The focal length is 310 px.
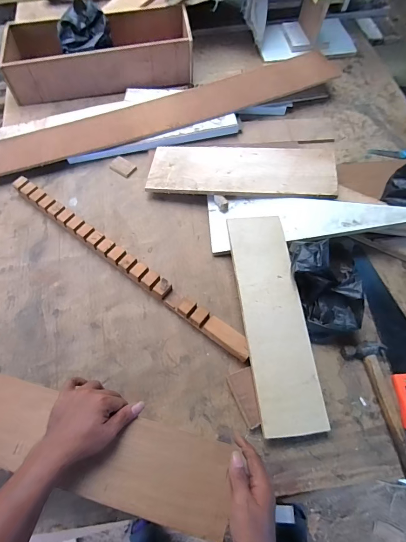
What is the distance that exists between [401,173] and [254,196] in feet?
1.095

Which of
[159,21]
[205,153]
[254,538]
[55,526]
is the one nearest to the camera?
[254,538]

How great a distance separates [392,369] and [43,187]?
3.072ft

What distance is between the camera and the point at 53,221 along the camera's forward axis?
78.4 cm

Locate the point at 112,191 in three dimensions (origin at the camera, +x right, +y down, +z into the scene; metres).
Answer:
(-0.246, -0.206, 0.852)

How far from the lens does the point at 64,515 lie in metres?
0.486

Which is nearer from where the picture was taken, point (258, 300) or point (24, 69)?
point (258, 300)

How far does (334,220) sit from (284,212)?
0.110m

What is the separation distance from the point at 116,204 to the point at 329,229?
523 millimetres

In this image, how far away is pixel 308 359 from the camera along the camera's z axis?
61.2 centimetres

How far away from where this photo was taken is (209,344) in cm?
65.6

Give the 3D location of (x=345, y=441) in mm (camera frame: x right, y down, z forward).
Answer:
(263, 321, 572)

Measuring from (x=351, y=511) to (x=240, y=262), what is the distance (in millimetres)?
1181

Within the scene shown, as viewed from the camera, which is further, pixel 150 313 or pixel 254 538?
pixel 150 313

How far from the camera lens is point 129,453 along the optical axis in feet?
1.413

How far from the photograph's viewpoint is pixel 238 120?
93.9 centimetres

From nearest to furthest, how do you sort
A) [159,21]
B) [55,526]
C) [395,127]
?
[55,526], [395,127], [159,21]

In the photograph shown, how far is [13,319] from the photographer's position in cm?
66.5

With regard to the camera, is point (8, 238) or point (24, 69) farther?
point (24, 69)

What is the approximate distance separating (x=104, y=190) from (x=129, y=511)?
73.3 centimetres

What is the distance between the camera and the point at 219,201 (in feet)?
2.626

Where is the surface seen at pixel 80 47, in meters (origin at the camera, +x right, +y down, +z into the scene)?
(-0.365, -0.645, 0.974)

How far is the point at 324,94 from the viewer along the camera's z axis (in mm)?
1047
